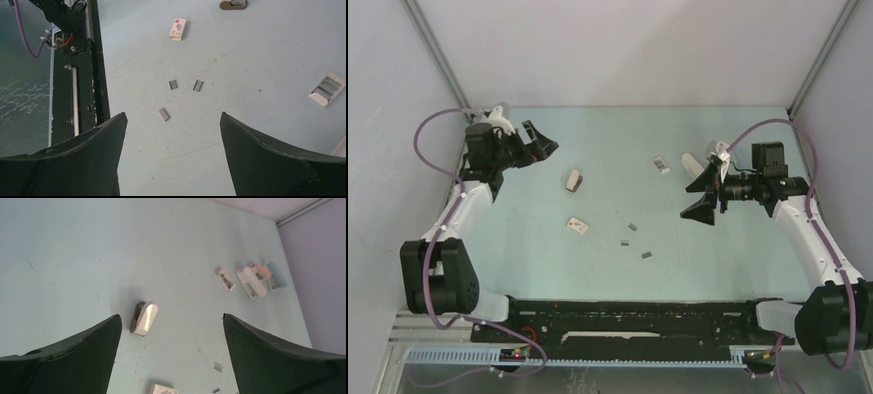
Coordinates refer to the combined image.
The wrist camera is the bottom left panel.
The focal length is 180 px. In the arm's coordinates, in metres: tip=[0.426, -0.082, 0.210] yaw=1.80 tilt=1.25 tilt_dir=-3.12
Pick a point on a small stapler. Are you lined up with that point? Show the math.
Small stapler: at (143, 318)
Where the gripper would land, going straight down: (113, 335)
Error right in the picture ≈ 0.037 m
Error up in the picture ≈ 0.027 m
Picture right, in the arm's axes = (cos(yaw), sin(yaw)) = (cos(1.80), sin(1.80)) = (-0.227, 0.974)
Picture up, in the arm's axes = (-sin(yaw), cos(yaw)) = (-0.974, -0.227)
Move = error right × picture right + error up × picture up = 0.037 × (-0.227, 0.974) + 0.027 × (-0.974, -0.227) = (-0.035, 0.030) m
New position = tip + move = (0.426, -0.082) + (-0.035, 0.030) = (0.391, -0.052) m
Length of the move = √((-0.035)² + 0.030²) = 0.046 m
Lined up (within 0.02 m)? 0.046 ≥ 0.02, so no
